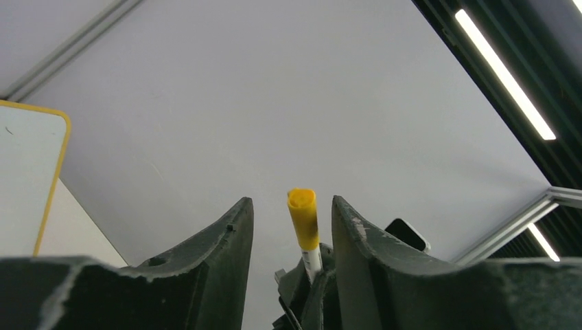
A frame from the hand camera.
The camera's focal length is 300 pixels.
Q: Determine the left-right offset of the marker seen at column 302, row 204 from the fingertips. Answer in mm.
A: With respect to the gripper tips, the lateral displacement of the marker seen at column 302, row 204 is 5 mm right.
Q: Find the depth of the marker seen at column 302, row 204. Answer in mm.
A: Seen from the camera, the marker seen at column 302, row 204 lies at a depth of 122 mm.
